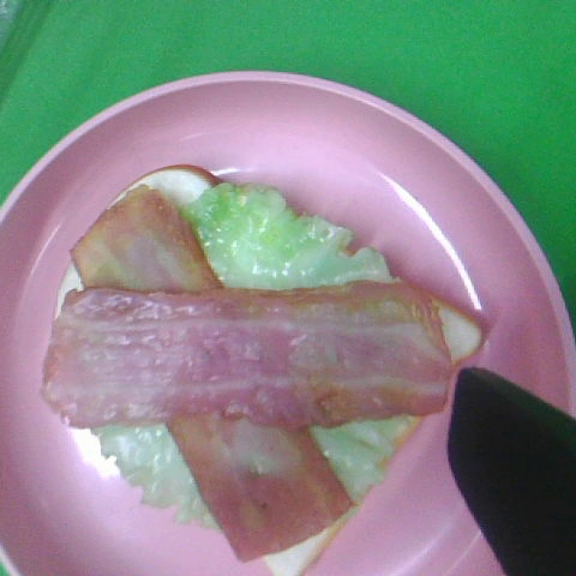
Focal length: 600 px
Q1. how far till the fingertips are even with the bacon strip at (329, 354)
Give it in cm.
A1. Something like 6.7 cm.

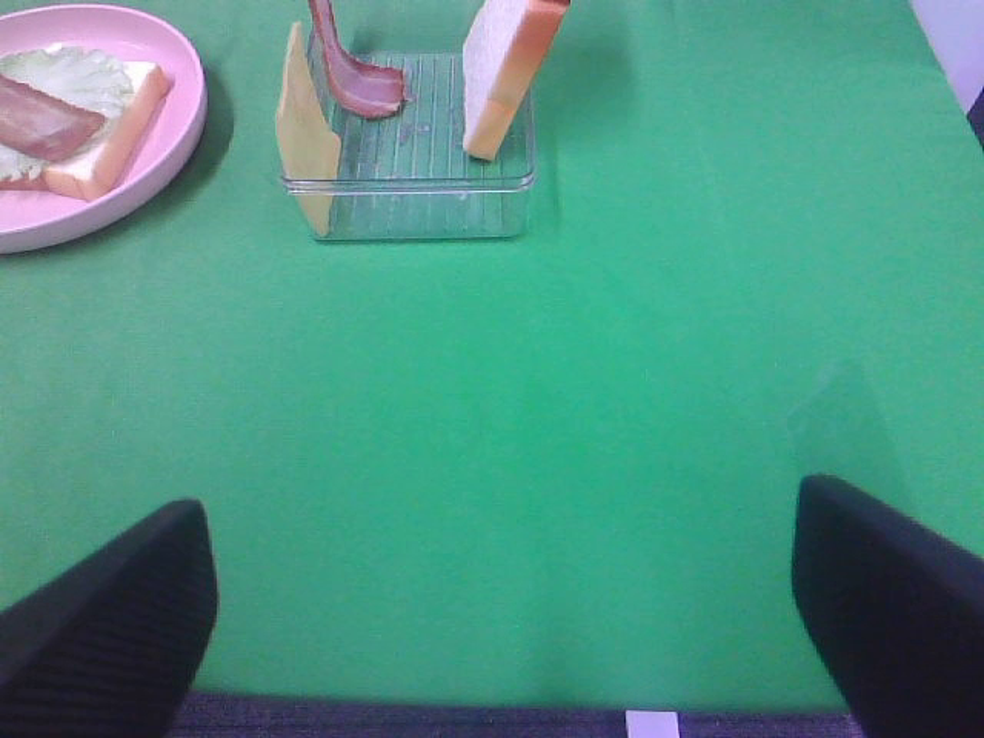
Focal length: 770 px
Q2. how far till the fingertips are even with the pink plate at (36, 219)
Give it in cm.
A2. Something like 33.9 cm.

